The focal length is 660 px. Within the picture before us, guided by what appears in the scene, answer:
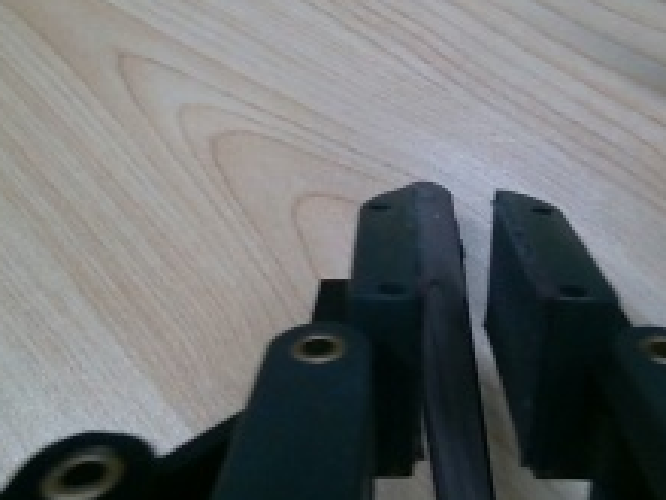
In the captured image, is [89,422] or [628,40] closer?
[89,422]

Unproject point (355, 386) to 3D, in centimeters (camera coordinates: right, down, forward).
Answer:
(0.2, 1.3, 6.6)

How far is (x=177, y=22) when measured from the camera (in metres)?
0.19

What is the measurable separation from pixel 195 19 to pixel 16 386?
0.11m

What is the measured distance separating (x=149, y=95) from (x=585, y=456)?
13.8 centimetres

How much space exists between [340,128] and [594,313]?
3.68 inches

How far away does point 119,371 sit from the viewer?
132 millimetres

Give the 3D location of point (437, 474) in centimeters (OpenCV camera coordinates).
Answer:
(1.4, 3.0, 8.8)

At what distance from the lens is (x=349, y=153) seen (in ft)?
0.49

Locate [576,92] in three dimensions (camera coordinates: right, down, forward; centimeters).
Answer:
(5.6, -3.6, 14.5)

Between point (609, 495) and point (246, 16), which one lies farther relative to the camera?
point (246, 16)

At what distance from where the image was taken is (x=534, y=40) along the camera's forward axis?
15.6cm

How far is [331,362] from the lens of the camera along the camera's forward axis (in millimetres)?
70

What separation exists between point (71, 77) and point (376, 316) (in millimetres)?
141

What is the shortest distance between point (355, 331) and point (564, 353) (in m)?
0.02

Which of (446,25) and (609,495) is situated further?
(446,25)

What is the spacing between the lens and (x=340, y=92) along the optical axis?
0.16 metres

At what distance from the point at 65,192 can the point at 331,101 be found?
0.216 feet

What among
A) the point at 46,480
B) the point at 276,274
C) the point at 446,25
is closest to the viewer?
the point at 46,480

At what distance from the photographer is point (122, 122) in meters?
0.17

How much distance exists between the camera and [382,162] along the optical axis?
0.15 metres

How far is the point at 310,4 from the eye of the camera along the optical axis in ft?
0.59

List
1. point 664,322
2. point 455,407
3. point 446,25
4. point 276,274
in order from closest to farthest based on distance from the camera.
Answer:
point 455,407, point 664,322, point 276,274, point 446,25
